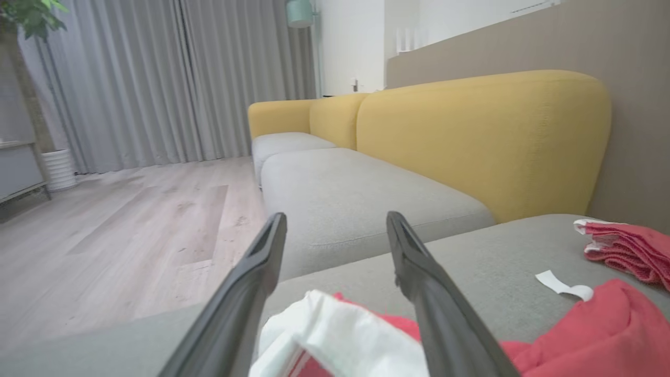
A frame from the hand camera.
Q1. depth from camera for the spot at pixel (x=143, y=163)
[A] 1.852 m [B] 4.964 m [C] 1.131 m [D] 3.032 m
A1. D

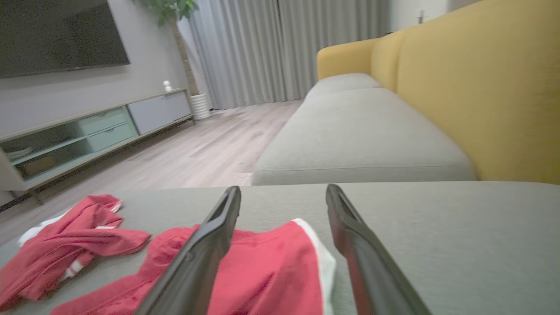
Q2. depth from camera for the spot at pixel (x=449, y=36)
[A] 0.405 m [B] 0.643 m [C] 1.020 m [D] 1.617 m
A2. B

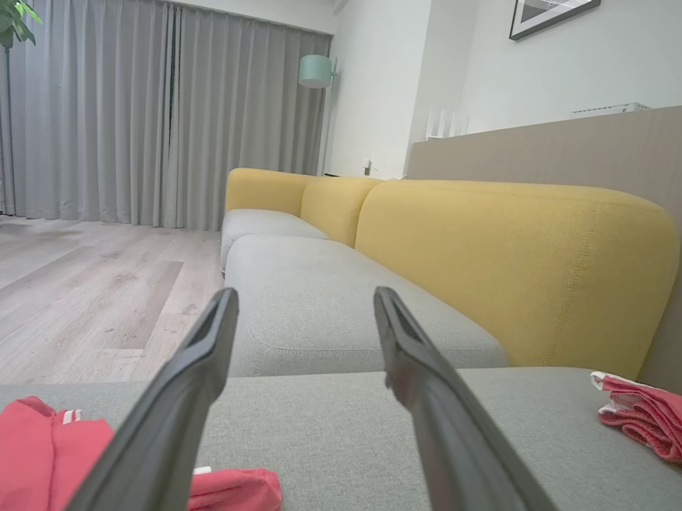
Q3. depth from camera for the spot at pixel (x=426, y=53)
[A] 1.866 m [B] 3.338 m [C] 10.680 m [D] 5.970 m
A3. A

